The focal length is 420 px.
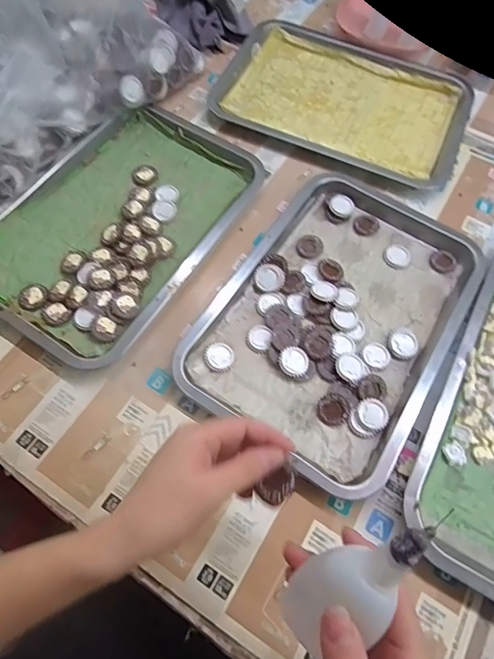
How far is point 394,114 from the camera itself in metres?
0.56

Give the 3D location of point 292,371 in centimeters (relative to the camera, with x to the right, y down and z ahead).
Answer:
(4.2, 3.9, 39.5)

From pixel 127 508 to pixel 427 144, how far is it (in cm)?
54.2

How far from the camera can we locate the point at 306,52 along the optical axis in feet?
1.96

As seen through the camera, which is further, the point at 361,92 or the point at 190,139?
the point at 361,92

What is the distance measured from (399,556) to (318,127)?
0.51 meters

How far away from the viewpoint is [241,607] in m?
0.33

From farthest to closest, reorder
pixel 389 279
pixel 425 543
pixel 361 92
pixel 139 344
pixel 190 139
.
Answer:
pixel 361 92 → pixel 190 139 → pixel 389 279 → pixel 139 344 → pixel 425 543

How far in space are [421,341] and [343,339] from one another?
8.0 centimetres

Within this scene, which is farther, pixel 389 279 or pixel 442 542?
pixel 389 279

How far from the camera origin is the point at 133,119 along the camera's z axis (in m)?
0.52

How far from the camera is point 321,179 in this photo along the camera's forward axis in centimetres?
47.6

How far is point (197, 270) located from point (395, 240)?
22.7 centimetres

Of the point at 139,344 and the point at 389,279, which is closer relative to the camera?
the point at 139,344

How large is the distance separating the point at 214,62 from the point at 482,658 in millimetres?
706

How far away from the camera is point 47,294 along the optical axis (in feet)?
1.37

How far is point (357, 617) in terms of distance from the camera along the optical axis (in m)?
0.20

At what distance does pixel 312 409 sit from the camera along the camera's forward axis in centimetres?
39.2

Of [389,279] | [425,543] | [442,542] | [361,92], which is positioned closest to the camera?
[425,543]

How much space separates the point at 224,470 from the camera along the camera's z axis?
259mm

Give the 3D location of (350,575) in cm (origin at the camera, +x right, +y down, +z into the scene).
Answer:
(4.9, 11.6, 20.3)

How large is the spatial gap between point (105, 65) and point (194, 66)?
13.3 centimetres

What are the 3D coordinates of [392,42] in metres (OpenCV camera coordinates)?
(0.211, -0.417, 0.607)
